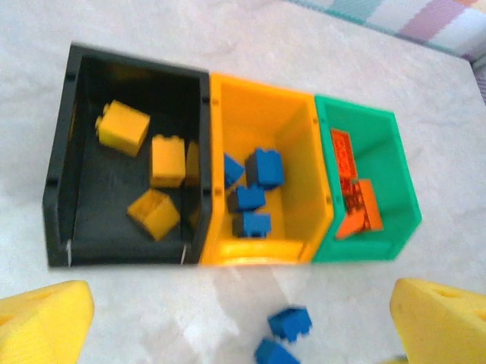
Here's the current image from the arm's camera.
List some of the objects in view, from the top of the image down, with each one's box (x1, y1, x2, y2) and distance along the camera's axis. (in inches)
1. striped fabric: [287, 0, 486, 61], 24.2 in
2. black plastic bin: [43, 45, 211, 266], 11.3 in
3. yellow plastic bin: [200, 74, 333, 265], 13.5 in
4. green plastic bin: [314, 96, 421, 262], 15.1 in
5. yellow toy block: [96, 101, 150, 156], 11.2 in
6. orange toy block: [331, 128, 358, 180], 15.1 in
7. yellow toy block: [150, 135, 186, 187], 11.4 in
8. yellow toy block: [185, 141, 200, 186], 10.9 in
9. blue toy block: [245, 148, 284, 190], 12.9 in
10. blue toy block: [224, 153, 245, 188], 12.3 in
11. blue toy block: [228, 185, 266, 212], 12.1 in
12. yellow toy block: [128, 189, 180, 240], 10.7 in
13. orange toy block: [336, 209, 365, 240], 13.7 in
14. blue toy block: [232, 212, 271, 238], 11.8 in
15. blue toy block: [268, 307, 312, 343], 11.2 in

